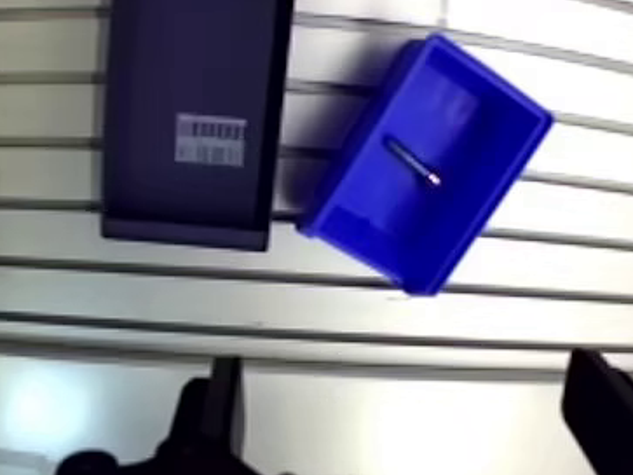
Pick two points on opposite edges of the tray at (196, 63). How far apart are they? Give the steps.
True size ≈ 12.7 cm
Edge pixels: (104, 92), (282, 107)
Apparent size = √((282 - 104)² + (107 - 92)²) = 179 px
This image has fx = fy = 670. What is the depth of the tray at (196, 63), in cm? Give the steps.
Distance from the camera = focal length × true size / apparent size = 670 × 12.7 / 179 = 47.5 cm
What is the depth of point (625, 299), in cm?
54.9
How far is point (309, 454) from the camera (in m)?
0.596
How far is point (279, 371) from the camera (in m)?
0.553
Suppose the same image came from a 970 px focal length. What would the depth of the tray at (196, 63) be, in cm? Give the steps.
Distance from the camera = focal length × true size / apparent size = 970 × 12.7 / 179 = 68.8 cm
